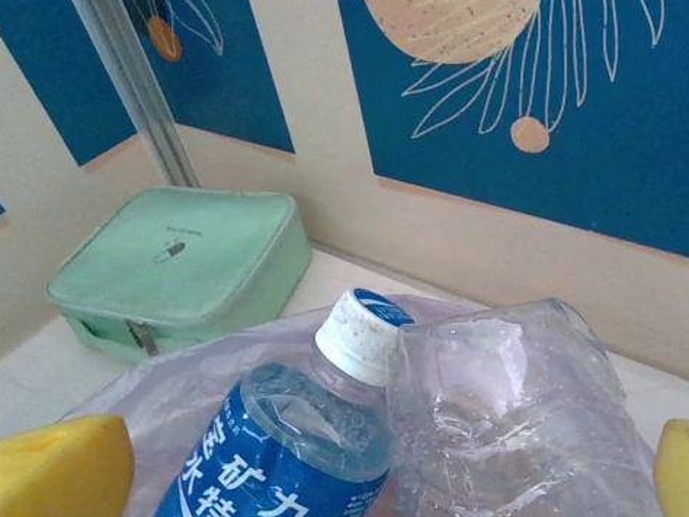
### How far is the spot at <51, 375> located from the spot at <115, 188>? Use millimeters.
Approx. 290 millimeters

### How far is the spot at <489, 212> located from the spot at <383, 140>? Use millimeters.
Approx. 135 millimeters

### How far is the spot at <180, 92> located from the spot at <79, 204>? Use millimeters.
Approx. 214 millimeters

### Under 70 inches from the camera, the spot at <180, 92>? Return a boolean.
True

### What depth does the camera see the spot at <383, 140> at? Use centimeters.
Approx. 60.0 centimeters

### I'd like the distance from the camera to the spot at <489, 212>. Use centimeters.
Approx. 56.6 centimeters

